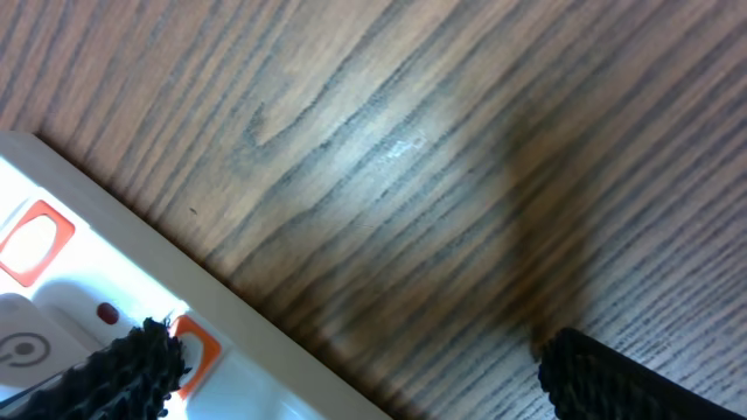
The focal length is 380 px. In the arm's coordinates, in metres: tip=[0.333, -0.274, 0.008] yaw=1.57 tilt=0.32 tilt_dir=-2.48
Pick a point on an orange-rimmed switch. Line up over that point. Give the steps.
Orange-rimmed switch: pixel (40, 235)
Where the gripper would land: (381, 315)
Error right in the picture ≈ -0.094 m
Error up in the picture ≈ 0.024 m
Picture right, in the arm's axes = (cos(yaw), sin(yaw)) = (cos(1.57), sin(1.57)) = (0.001, 1.000)
Picture up, in the arm's axes = (-sin(yaw), cos(yaw)) = (-1.000, 0.001)
Move = error right × picture right + error up × picture up = -0.094 × (0.001, 1.000) + 0.024 × (-1.000, 0.001) = (-0.024, -0.094) m
Goal = tip + move = (0.333, -0.274) + (-0.024, -0.094) = (0.309, -0.368) m
Length of the move = √((-0.024)² + (-0.094)²) = 0.097 m
Lined up already (within 0.02 m)? 0.097 ≥ 0.02, so no
